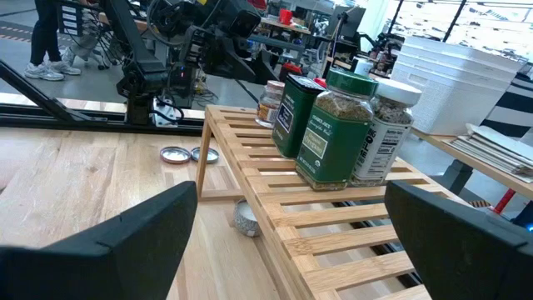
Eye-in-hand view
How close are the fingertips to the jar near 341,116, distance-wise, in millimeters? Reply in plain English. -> Around 138 mm, I'd say.
